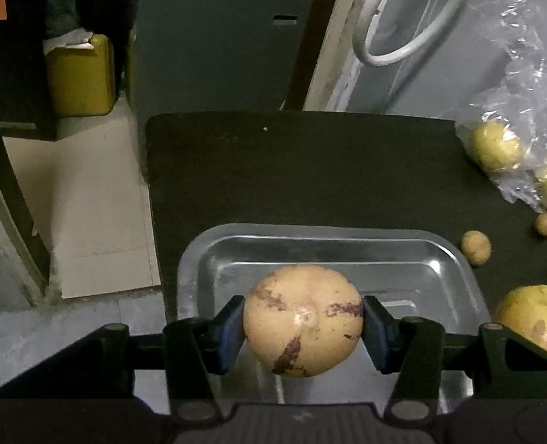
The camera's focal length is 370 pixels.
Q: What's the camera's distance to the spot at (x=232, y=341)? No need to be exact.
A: 0.12 m.
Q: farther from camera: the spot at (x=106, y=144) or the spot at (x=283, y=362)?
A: The spot at (x=106, y=144).
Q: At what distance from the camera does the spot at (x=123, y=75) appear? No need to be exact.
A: 1.45 m.
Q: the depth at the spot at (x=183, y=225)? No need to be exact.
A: 0.24 m.
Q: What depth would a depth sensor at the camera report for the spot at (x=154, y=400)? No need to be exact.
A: 0.82 m.
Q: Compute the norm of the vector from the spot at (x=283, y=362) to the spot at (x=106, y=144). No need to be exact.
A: 1.44 m.
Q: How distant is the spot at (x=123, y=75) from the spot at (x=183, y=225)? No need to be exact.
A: 1.51 m.
